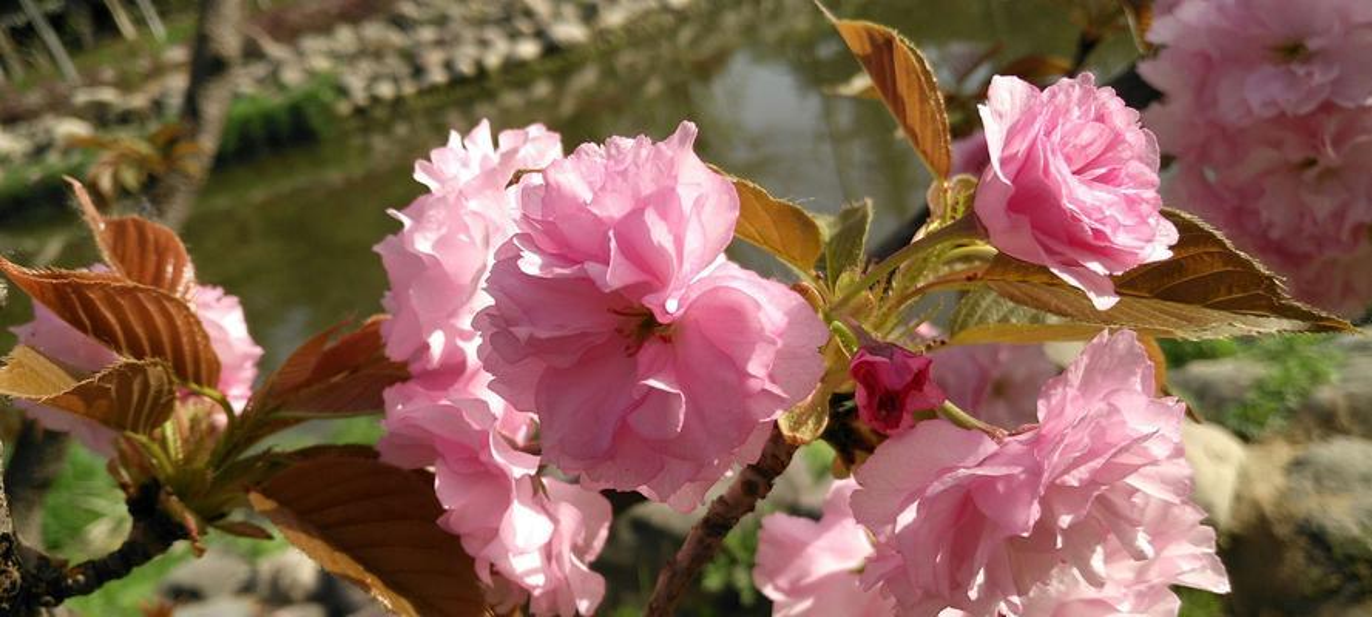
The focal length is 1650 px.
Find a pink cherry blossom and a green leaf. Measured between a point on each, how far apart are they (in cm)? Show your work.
Pink cherry blossom: pixel (641, 323), depth ≈ 23.3 cm
Green leaf: pixel (1173, 293), depth ≈ 25.4 cm
Gap in the image plane ≈ 8.2 cm
Depth gap = 25.4 - 23.3 = 2.1 cm
Straight-line distance = √(gap in the image plane² + depth gap²) = √(8.2² + 2.1²) = 8.5 cm
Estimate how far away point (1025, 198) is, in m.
0.239
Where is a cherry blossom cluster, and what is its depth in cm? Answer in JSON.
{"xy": [102, 357], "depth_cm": 30.7}
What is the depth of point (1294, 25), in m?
0.329
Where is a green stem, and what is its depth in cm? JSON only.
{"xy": [911, 253], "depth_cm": 25.6}
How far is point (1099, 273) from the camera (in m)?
0.235
